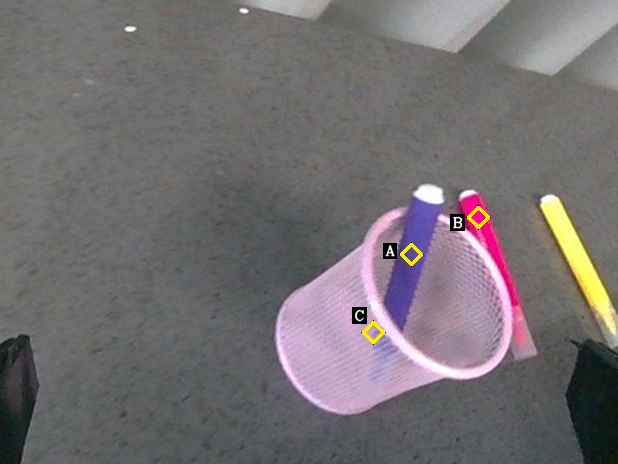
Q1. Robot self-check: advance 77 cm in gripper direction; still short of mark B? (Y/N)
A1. N.

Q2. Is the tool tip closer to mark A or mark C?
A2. Between mark A and mark C, the closer to the fingers is mark C.

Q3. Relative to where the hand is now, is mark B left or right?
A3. Relative to the gripper, mark B is on the right.

